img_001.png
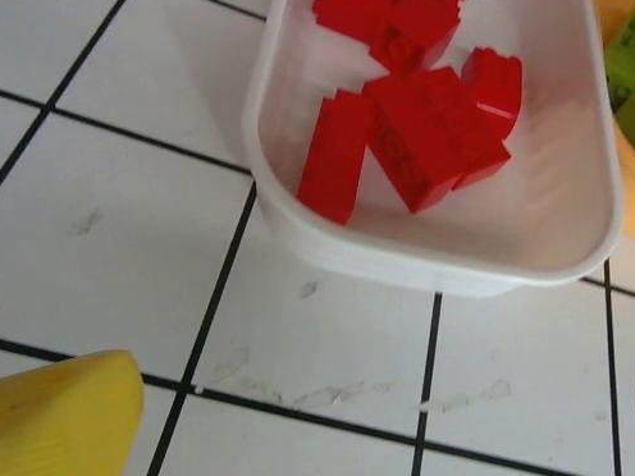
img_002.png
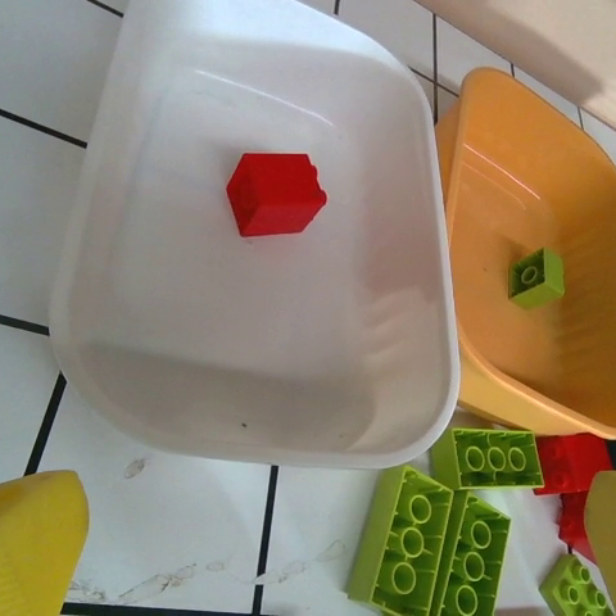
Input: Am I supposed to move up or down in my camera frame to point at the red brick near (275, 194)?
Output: up
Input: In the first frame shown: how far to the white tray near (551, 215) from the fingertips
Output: about 18.5 cm
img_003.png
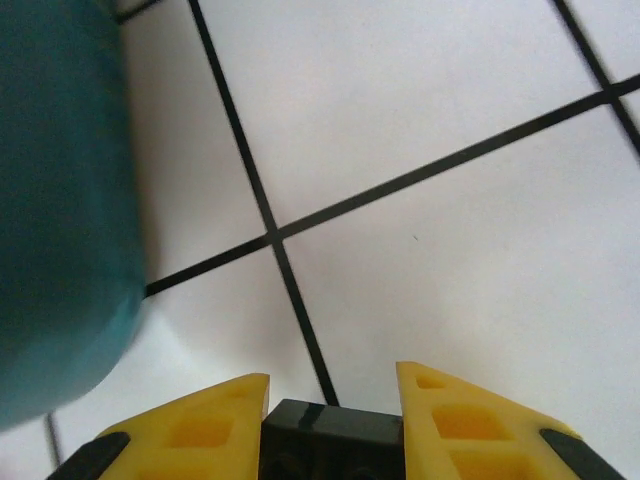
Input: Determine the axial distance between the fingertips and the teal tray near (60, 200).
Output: about 2.0 cm
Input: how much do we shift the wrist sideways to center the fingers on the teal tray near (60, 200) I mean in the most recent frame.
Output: left: 6.4 cm
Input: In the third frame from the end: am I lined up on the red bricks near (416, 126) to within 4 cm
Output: yes
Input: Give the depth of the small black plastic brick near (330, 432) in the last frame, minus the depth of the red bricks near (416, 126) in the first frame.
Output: -17.3 cm
